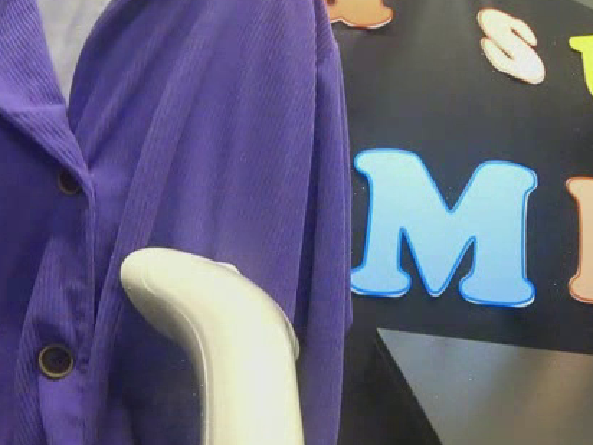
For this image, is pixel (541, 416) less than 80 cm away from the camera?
yes
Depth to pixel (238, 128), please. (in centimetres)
29.3
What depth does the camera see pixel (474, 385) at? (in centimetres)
40.4
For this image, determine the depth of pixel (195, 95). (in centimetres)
28.4
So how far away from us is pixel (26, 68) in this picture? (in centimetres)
27.5
